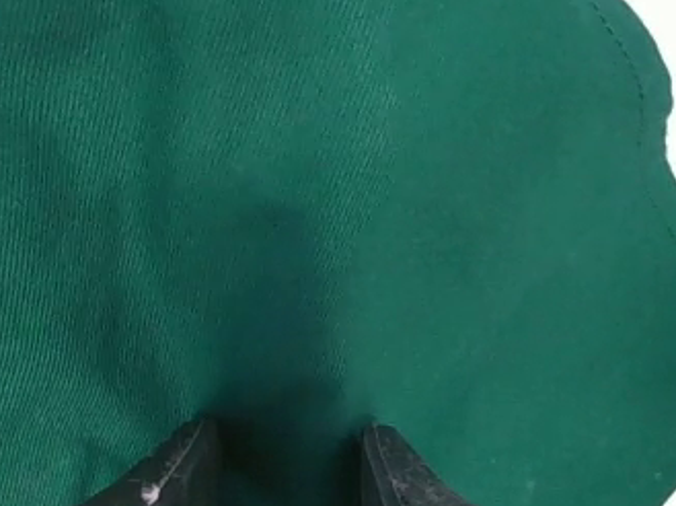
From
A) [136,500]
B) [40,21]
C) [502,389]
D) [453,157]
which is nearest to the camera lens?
[136,500]

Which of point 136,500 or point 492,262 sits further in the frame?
point 492,262

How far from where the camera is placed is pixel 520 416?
0.174 m

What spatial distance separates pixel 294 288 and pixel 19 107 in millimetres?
52

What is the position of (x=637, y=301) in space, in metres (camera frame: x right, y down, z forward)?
(0.067, 0.011, 0.182)

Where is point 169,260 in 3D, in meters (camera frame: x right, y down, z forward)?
(-0.028, 0.001, 0.134)

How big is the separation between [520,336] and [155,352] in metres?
0.077

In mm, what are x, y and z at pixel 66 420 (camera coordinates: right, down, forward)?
(-47, 29, 135)

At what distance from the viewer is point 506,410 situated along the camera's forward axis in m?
0.171

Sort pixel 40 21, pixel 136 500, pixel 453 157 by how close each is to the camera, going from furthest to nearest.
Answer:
pixel 453 157 → pixel 40 21 → pixel 136 500

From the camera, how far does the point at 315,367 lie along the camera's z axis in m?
0.141

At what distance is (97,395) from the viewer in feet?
0.445

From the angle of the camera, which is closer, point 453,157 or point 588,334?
point 453,157

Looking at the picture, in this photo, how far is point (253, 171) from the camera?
0.440ft

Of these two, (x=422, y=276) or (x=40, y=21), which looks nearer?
(x=40, y=21)

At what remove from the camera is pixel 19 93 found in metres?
0.124

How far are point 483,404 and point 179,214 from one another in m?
0.076

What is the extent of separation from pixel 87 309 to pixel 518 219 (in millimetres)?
82

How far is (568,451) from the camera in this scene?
0.182m

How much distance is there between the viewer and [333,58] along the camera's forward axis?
13.4 centimetres

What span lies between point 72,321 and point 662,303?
0.129 metres

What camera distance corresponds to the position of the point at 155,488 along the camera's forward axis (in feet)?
0.345

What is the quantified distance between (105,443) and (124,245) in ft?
0.117
